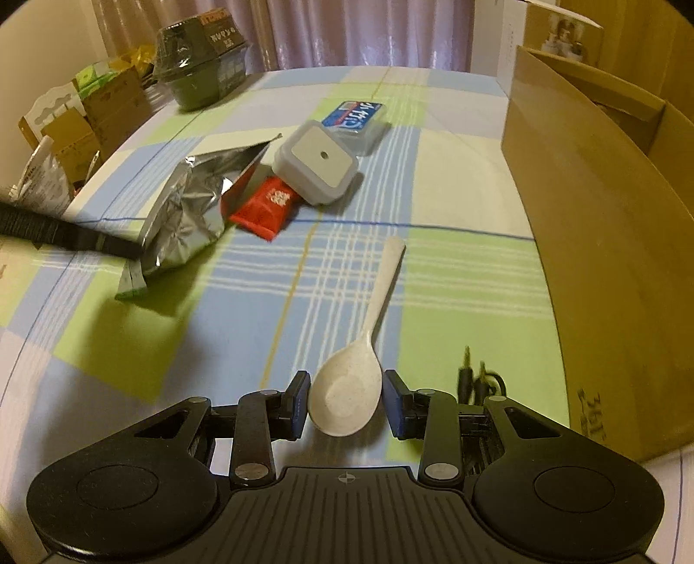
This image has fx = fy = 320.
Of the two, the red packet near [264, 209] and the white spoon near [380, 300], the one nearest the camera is the white spoon.
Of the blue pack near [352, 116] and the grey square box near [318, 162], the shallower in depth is the grey square box.
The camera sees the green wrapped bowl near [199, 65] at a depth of 14.7 in.
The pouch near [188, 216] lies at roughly 8.5 in from the camera.
